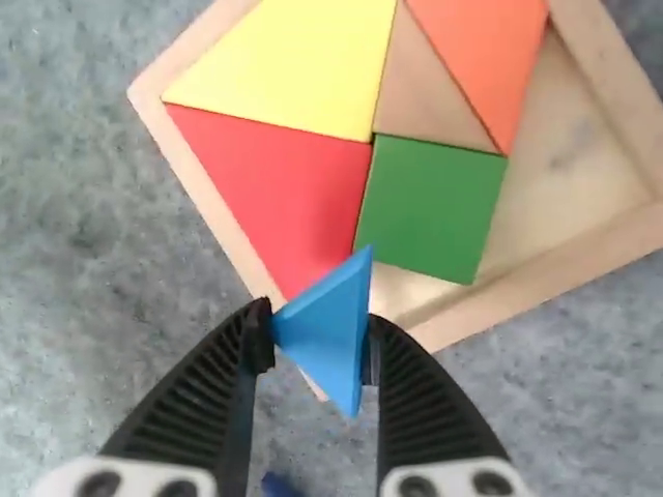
**Question:** I'd like to know the distance between the blue triangle at (328,332) and the spot at (350,406). [centimetres]
**Answer:** 2.4 cm

**Question:** Looking at this photo, is the spot at (563,452) or the blue triangle at (328,332) farther from where the picture was taken?
**Answer:** the spot at (563,452)

**Question:** Given the tray at (214,206) and the spot at (350,406), return the one closer to the camera.
**Answer:** the spot at (350,406)

**Question:** Is the spot at (144,186) located more distant from the camera compared to the spot at (399,444)? Return a boolean.
**Answer:** true

